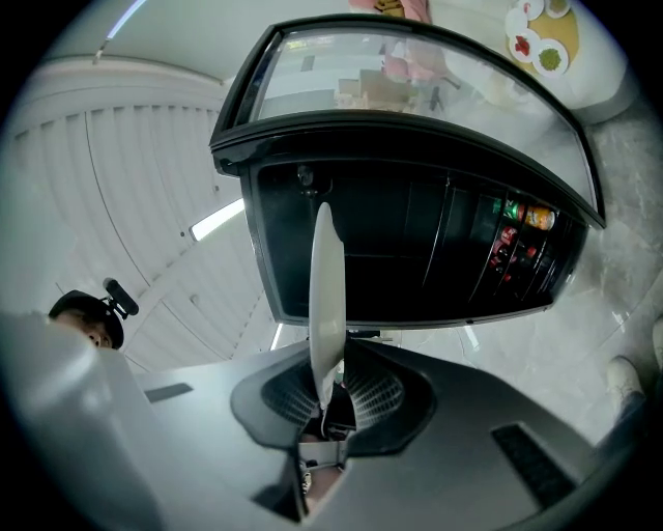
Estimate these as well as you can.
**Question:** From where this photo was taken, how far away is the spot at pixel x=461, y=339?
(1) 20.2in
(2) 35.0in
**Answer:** 2

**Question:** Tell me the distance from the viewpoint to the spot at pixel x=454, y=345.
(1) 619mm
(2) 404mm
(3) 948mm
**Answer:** 3

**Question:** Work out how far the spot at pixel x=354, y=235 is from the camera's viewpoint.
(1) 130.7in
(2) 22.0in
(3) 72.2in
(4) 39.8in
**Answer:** 2

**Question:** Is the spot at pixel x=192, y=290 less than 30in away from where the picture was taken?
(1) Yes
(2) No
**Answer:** 2

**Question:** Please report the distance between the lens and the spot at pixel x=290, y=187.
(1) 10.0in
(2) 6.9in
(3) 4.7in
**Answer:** 1

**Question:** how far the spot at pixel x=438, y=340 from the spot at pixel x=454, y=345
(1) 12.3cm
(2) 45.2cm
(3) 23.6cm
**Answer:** 3

